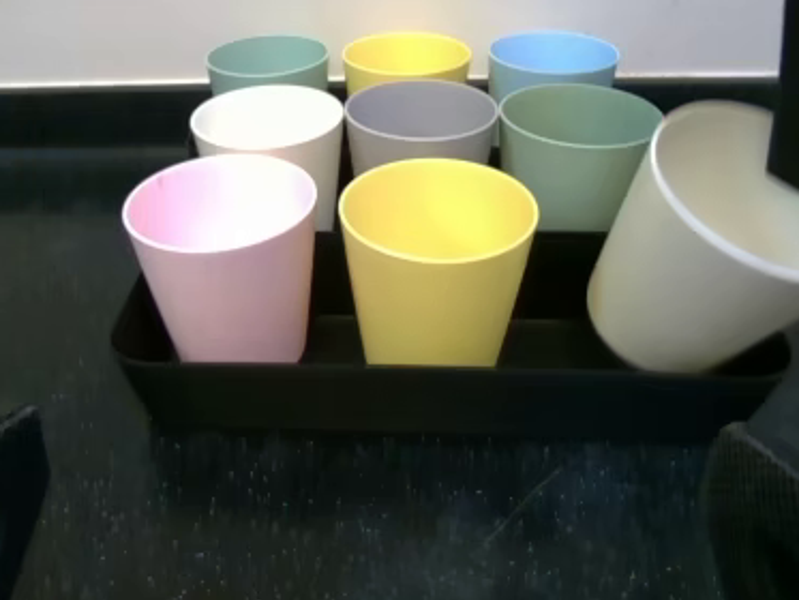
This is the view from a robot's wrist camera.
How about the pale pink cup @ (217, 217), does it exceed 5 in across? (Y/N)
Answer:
N.
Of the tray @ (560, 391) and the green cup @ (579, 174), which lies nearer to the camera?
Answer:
Between the tray @ (560, 391) and the green cup @ (579, 174), the one more in the foreground is the tray.
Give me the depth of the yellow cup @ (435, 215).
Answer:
Seen from the camera, the yellow cup @ (435, 215) lies at a depth of 11.8 in.
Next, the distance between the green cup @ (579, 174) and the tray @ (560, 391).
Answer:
The real-world distance between the green cup @ (579, 174) and the tray @ (560, 391) is approximately 4.2 in.
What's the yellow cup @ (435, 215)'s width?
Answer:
Measured across, the yellow cup @ (435, 215) comes to 2.5 in.
